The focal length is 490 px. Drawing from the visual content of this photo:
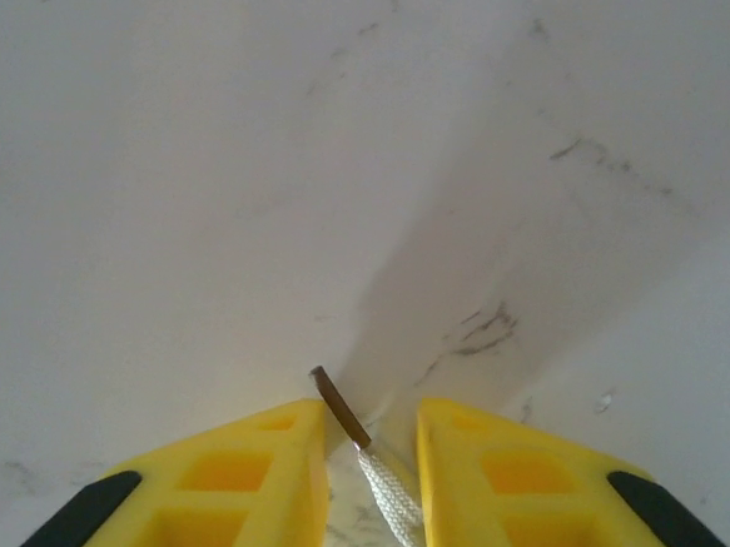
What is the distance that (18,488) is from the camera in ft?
0.28

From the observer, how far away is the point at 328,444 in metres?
0.09

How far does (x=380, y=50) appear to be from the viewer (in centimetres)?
8.1

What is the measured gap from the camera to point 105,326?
8.5 cm

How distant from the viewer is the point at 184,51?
8.1 cm

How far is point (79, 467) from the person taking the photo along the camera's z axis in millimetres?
87

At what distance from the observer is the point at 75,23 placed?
0.261 feet

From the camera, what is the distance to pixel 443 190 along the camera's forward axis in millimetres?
84

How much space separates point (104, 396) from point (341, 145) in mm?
60

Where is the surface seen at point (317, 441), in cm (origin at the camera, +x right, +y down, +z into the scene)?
(-0.7, 2.6, 7.7)

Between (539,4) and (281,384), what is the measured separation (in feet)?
0.26

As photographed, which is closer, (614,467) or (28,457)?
(614,467)

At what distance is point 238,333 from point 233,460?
0.85 inches

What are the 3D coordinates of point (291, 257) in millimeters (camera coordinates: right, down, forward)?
(-13, -3, 84)

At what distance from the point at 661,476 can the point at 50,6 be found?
0.440ft

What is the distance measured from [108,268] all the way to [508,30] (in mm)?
79

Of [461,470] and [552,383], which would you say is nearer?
[461,470]

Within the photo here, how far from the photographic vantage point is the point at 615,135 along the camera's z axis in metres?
0.08

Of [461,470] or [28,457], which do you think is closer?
[461,470]

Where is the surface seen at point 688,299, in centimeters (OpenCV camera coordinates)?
(5.8, 0.5, 8.7)
